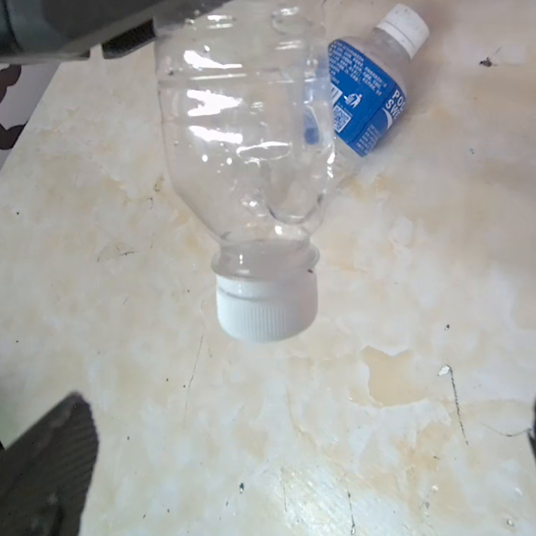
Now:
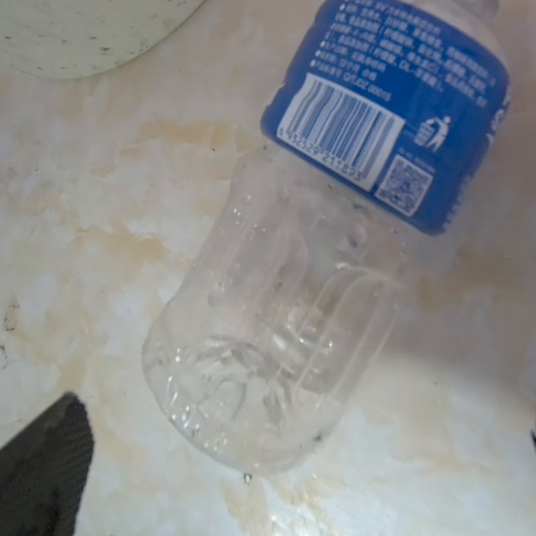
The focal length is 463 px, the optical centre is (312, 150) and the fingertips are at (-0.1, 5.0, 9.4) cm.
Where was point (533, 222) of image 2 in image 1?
[415, 165]
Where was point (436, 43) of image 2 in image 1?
[361, 64]
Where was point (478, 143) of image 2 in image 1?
[378, 111]
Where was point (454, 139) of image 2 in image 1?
[363, 104]
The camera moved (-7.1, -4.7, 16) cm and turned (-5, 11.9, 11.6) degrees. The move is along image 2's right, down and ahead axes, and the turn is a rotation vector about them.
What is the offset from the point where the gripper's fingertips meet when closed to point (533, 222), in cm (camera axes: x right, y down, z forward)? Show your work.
In image 1: (415, 165)
Lens distortion: small
With the camera's turn undone = (415, 165) rotated by (5, -11.9, -11.6) degrees = (315, 114)
Disparity in x = 315 - 533 = -218 px
Pixels from centre = 315 - 312 = 3 px
Depth = (focal length · move right - pixels from centre · move ahead) / disparity = (463 · (-7.1) - 3 · 16) / (-218) = (-3287.3 - 48) / (-218) = -3335.3 / (-218) = 15.3 cm
Right of the camera ≈ 7.4 cm
Down from the camera ≈ 2.2 cm
Offset = (right, down, depth) - fingertips = (7.4, 2.2, 15.3) - (-0.1, 5.0, 9.4) = (7.5, -2.8, 5.9) cm
Would the fingertips close on that exact spot? no
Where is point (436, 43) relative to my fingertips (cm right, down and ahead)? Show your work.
In image 1: (361, 64)
Lens distortion: small
With the camera's turn undone = (361, 64) rotated by (5, -11.9, -11.6) degrees = (242, 23)
Disparity in x = 242 - 436 = -194 px
Pixels from centre = 242 - 312 = -70 px
Depth = (focal length · move right - pixels from centre · move ahead) / disparity = (463 · (-7.1) - (-70) · 16) / (-194) = (-3287.3 - (-1120)) / (-194) = -2167.3 / (-194) = 11.2 cm
Right of the camera ≈ 3.0 cm
Down from the camera ≈ -2.4 cm
Offset = (right, down, depth) - fingertips = (3.0, -2.4, 11.2) - (-0.1, 5.0, 9.4) = (3.1, -7.4, 1.8) cm
Would the fingertips close on that exact spot? no
